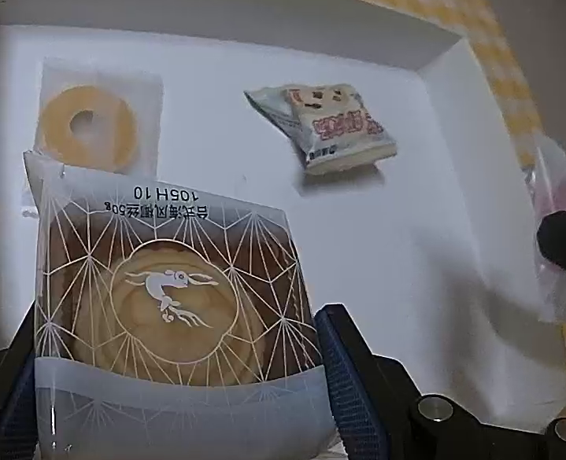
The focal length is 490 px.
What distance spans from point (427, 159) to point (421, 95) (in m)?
0.052

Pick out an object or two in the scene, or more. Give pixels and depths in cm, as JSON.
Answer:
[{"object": "mooncake packet", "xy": [170, 305], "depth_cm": 10.3}]

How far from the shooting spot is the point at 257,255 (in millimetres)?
122

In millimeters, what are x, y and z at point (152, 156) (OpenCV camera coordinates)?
(-55, -31, 208)

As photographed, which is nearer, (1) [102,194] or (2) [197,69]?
(1) [102,194]

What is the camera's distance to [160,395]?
0.294 ft

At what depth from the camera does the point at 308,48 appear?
0.914 feet

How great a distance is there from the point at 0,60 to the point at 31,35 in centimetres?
1.9

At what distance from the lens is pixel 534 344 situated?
0.964ft

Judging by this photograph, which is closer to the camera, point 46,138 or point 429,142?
point 46,138

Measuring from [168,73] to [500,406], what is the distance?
0.284 m

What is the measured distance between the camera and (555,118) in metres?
0.544

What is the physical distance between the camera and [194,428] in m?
0.089

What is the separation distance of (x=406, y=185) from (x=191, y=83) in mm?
141

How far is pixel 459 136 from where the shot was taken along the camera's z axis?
0.332 m

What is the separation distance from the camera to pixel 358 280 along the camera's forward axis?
0.254m

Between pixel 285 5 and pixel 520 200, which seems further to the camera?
pixel 520 200

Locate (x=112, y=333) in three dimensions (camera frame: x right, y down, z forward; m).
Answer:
(-0.032, 0.020, 0.092)
